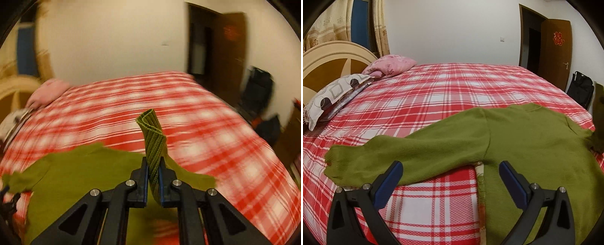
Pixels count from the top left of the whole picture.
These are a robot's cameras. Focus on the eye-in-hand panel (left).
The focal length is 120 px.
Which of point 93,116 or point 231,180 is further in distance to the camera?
point 93,116

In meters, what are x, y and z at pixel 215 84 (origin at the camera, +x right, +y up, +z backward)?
(1.453, 1.010, -2.189)

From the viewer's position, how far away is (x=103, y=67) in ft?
5.300

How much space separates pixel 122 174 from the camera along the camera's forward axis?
0.911 feet

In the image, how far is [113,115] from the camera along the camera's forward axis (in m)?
0.519

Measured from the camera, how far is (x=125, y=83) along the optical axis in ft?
3.066

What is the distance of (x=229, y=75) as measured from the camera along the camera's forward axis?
172.4 centimetres

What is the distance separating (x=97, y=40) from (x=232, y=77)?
2.476 metres

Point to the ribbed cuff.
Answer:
(152,136)

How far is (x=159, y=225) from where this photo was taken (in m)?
0.179

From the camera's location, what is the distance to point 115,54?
1.540 metres

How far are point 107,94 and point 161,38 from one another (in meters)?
1.600

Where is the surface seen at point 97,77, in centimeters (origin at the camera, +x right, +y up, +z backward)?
(-92.6, 89.3, -168.1)

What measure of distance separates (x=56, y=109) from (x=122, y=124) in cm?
64.7

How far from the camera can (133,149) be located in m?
0.357

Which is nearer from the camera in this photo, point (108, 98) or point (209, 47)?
point (108, 98)

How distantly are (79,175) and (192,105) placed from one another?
58.7 centimetres

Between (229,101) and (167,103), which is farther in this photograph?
(229,101)
